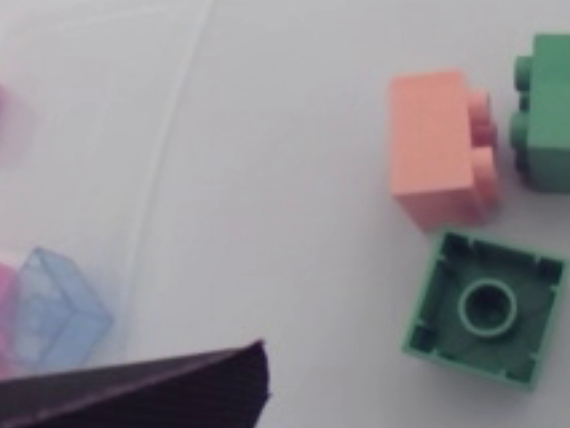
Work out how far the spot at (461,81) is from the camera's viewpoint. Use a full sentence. Relative to the camera, the spot at (461,81) sits at a depth of 138 mm.
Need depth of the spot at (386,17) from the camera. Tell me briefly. The spot at (386,17) is at a depth of 189 mm.
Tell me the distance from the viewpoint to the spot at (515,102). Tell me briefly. The depth of the spot at (515,102) is 162 mm.
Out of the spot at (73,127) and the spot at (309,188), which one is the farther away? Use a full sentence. Depth comparison of the spot at (73,127) and the spot at (309,188): the farther is the spot at (73,127).
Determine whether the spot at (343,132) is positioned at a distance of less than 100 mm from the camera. no
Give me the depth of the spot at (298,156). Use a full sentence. The estimated depth of the spot at (298,156) from the camera is 186 mm.
